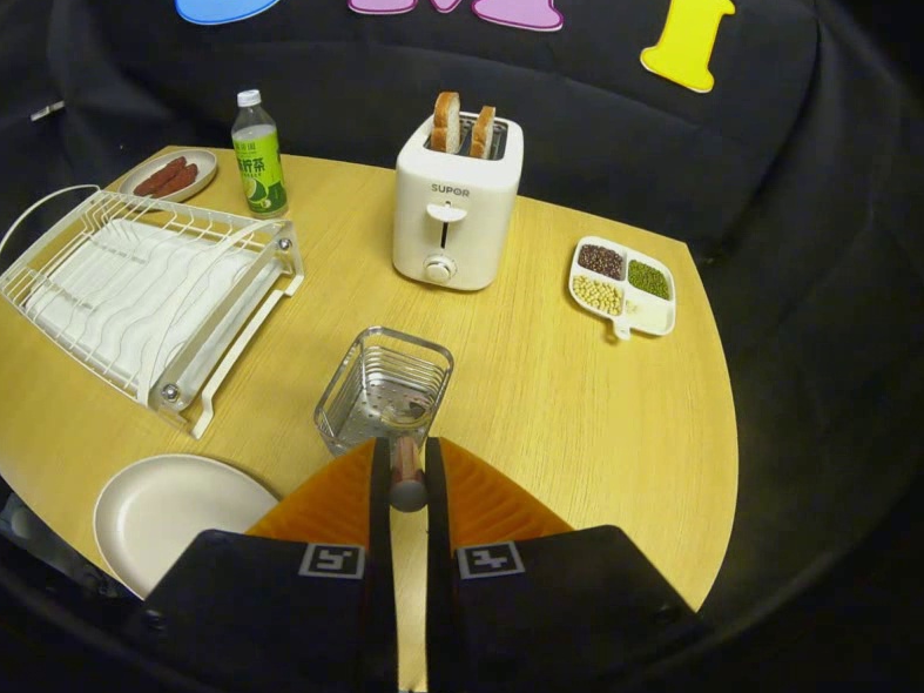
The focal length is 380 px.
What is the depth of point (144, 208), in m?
0.51
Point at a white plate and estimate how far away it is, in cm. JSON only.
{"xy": [175, 496], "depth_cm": 22.8}
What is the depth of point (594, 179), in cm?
63.8
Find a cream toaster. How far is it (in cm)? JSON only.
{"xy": [457, 187], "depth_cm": 32.9}
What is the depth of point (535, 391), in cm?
33.4
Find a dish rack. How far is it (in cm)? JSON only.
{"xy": [154, 278], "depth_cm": 39.6}
